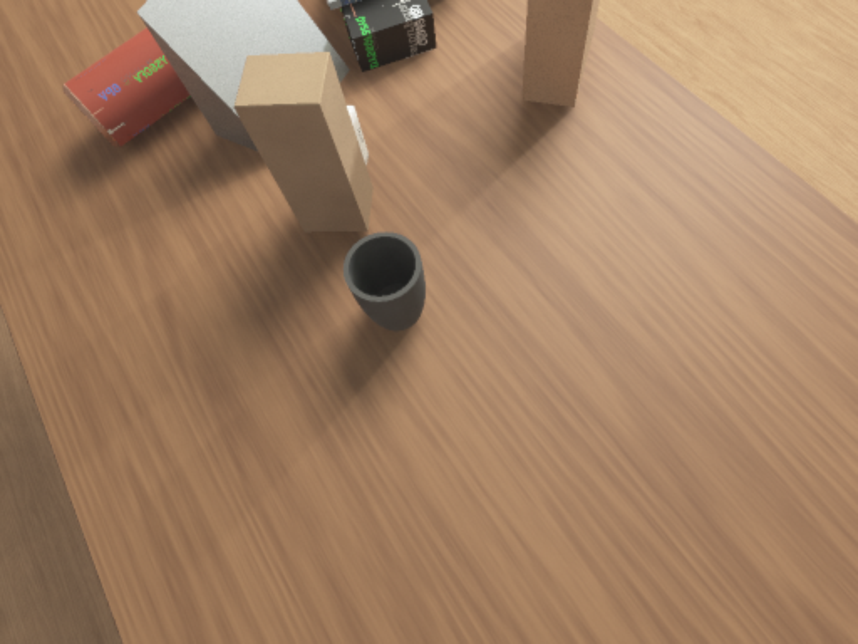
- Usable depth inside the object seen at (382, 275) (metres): 0.062
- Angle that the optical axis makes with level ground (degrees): 66
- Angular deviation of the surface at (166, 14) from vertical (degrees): 31
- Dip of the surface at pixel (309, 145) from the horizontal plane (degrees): 90
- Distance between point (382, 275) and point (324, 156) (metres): 0.099
